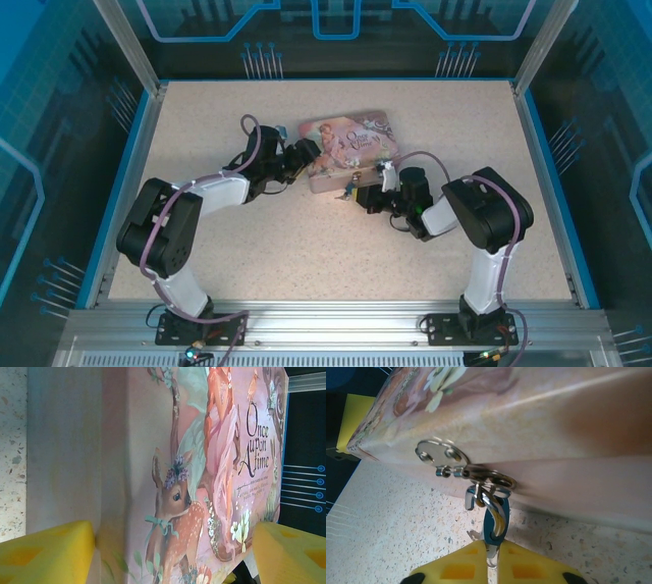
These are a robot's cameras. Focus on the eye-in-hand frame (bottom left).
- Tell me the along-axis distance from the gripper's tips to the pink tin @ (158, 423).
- 1.9 centimeters
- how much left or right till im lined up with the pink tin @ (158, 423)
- left 0.6 centimeters
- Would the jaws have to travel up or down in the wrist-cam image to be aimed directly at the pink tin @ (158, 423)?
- up
